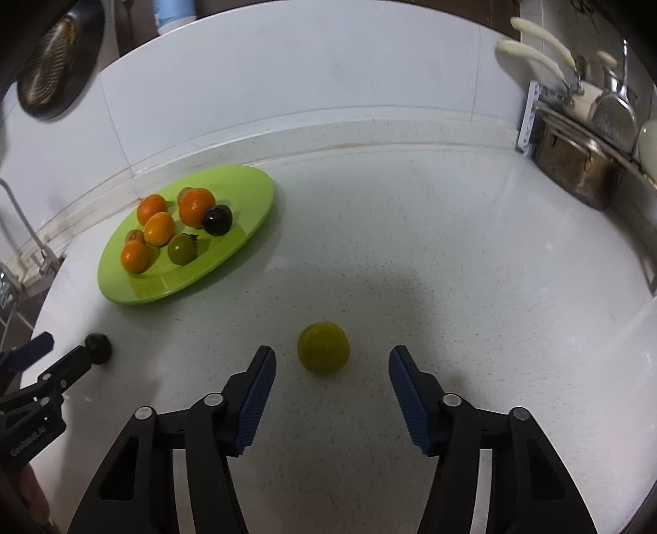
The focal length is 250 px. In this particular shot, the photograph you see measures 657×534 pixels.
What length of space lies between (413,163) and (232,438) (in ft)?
1.126

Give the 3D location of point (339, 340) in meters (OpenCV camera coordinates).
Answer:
(0.004, 0.030, 0.128)

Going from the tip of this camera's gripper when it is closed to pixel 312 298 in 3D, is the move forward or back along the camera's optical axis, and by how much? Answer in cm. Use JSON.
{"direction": "forward", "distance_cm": 4.3}

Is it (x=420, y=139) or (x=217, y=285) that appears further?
(x=420, y=139)

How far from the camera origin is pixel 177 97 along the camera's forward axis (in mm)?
228

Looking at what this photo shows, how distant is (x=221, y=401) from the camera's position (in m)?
0.071

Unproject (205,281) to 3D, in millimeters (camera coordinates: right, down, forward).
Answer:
(-103, -1, 189)

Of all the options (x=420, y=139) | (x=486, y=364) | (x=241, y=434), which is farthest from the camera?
(x=420, y=139)

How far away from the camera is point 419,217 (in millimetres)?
222

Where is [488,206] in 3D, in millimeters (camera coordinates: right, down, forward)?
(174, -85, 235)

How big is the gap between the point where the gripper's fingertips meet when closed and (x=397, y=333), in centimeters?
4.5

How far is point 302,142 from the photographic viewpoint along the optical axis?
322mm

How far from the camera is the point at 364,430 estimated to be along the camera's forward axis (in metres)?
0.116

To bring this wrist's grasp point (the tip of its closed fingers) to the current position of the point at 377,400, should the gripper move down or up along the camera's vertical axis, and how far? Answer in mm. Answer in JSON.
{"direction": "down", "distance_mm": 27}

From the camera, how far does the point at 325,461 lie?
0.348ft

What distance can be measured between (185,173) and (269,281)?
268 millimetres

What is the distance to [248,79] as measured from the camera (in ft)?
0.792

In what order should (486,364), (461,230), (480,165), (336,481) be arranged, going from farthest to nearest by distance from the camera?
1. (480,165)
2. (461,230)
3. (486,364)
4. (336,481)

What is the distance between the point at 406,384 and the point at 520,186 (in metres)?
0.352

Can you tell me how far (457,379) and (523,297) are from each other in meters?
0.095

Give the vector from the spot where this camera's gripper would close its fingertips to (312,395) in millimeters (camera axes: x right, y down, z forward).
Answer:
(-12, 26, 1)

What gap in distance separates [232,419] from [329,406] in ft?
0.231

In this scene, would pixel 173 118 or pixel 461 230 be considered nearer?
pixel 461 230

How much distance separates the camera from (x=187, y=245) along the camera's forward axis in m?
0.183

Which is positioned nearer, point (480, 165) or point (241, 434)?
point (241, 434)

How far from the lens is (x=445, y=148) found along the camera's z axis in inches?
13.38

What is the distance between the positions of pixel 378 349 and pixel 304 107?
0.329m
